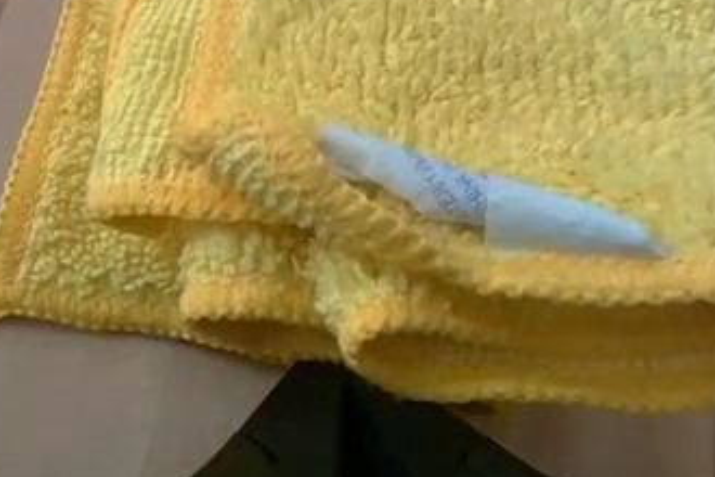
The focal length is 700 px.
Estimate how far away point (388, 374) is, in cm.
8.3
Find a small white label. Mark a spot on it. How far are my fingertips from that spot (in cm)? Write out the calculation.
Where the fingertips would meet: at (349, 383), depth ≈ 11.0 cm
Small white label: at (486, 204), depth ≈ 7.2 cm
Forward = object depth - fingertip depth = 7.2 - 11.0 = -3.8 cm
Right of the fingertips ≈ 1.0 cm
Down from the fingertips ≈ -2.5 cm
Straight-line distance = √(forward² + right² + down²) = √((-3.8)² + 1.0² + (-2.5)²) = 4.7 cm
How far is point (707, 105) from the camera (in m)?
0.08
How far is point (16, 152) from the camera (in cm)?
9.8
